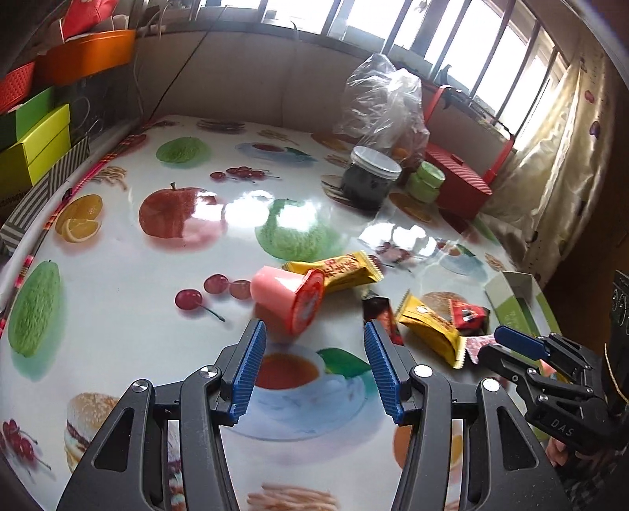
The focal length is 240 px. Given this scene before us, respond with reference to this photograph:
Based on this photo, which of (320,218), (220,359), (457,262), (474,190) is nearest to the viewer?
(220,359)

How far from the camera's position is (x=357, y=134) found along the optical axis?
0.34 metres

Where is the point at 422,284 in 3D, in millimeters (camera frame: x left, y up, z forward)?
(-119, -23, 243)

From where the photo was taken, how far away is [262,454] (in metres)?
0.11

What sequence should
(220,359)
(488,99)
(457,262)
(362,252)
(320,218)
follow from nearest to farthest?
(220,359)
(362,252)
(320,218)
(457,262)
(488,99)

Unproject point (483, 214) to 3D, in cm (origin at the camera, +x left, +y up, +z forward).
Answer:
(-55.4, 16.2, 62.9)

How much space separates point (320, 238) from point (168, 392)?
7.77 inches

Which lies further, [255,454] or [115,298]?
[115,298]

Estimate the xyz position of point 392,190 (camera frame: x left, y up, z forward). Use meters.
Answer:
(-0.136, 0.125, 0.379)

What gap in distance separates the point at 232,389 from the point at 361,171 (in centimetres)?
28.1

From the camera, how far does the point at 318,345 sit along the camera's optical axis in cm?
16.6

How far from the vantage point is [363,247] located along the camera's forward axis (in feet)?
0.83

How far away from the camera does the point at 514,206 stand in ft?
1.97

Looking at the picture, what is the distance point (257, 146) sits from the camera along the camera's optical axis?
34.7cm

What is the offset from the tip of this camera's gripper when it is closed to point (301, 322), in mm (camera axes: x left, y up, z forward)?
(7, -4, 25)

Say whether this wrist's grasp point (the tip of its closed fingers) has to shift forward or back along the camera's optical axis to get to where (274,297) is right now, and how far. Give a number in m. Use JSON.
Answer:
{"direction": "forward", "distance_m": 0.020}

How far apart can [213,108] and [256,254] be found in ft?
1.30

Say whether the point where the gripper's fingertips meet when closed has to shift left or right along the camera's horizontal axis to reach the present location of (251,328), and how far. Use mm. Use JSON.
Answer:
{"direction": "left", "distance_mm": 29}

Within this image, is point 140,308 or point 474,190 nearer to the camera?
point 140,308

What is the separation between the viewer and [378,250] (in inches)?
10.08

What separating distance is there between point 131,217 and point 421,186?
40.6 centimetres

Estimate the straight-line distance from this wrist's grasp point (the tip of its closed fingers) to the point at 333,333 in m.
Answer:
0.05

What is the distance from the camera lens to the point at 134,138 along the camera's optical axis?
0.28m

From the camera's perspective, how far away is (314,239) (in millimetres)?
238

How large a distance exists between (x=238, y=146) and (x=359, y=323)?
1.015 feet

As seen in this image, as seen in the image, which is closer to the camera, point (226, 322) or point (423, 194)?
point (226, 322)

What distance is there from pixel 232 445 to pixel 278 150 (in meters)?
0.38
